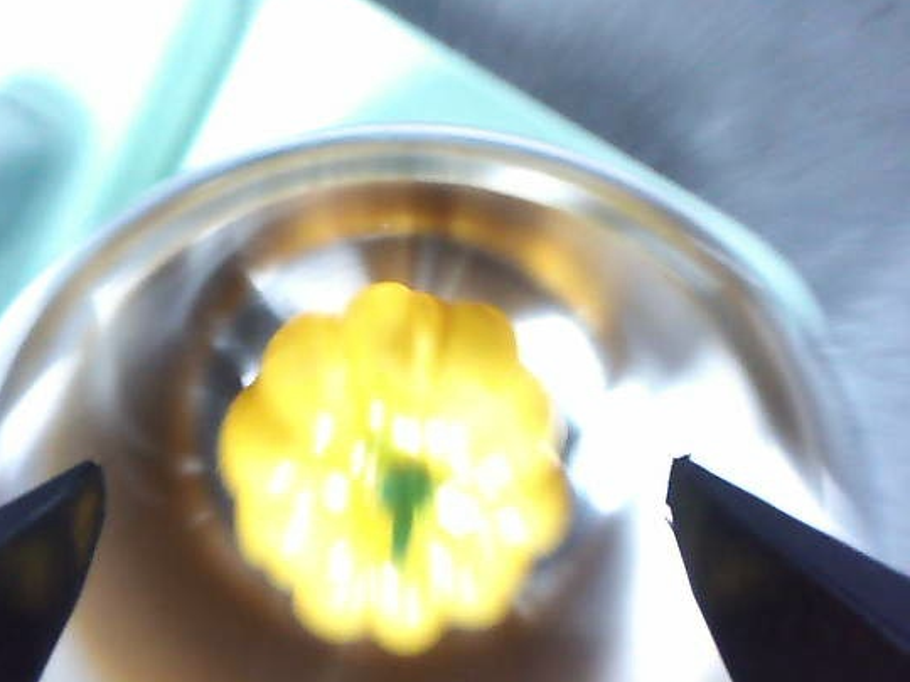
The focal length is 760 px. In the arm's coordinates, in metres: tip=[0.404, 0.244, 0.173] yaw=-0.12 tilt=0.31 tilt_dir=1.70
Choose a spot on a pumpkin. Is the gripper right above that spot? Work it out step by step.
Pumpkin: pixel (396, 482)
Where the gripper would land: (400, 437)
Gap right in the picture: about -0.001 m
Gap up in the picture: about -0.010 m
Picture right, in the arm's axes = (cos(yaw), sin(yaw)) = (cos(-0.12), sin(-0.12)) = (0.993, -0.120)
Picture up, in the arm's axes = (-sin(yaw), cos(yaw)) = (0.120, 0.993)
Move = gap right * picture right + gap up * picture up = -0.001 * (0.993, -0.120) + (-0.010) * (0.120, 0.993) = (-0.002, -0.010) m
Goal = tip + move = (0.404, 0.244) + (-0.002, -0.010) = (0.402, 0.234) m
Length of the move = sqrt((-0.002)^2 + (-0.010)^2) = 0.010 m
Lined up (within 0.02 m)? 0.010 < 0.02, so yes
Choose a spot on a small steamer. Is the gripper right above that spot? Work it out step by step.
Small steamer: pixel (133, 337)
Where the gripper would land: (400, 437)
Gap right in the picture: about -0.063 m
Gap up in the picture: about 0.017 m
Picture right, in the arm's axes = (cos(yaw), sin(yaw)) = (cos(-0.12), sin(-0.12)) = (0.993, -0.120)
Picture up, in the arm's axes = (-sin(yaw), cos(yaw)) = (0.120, 0.993)
Move = gap right * picture right + gap up * picture up = -0.063 * (0.993, -0.120) + 0.017 * (0.120, 0.993) = (-0.061, 0.024) m
Goal = tip + move = (0.404, 0.244) + (-0.061, 0.024) = (0.343, 0.268) m
Length of the move = sqrt((-0.061)^2 + 0.024^2) = 0.066 m
Lined up (within 0.02 m)? 0.066 >= 0.02, so no
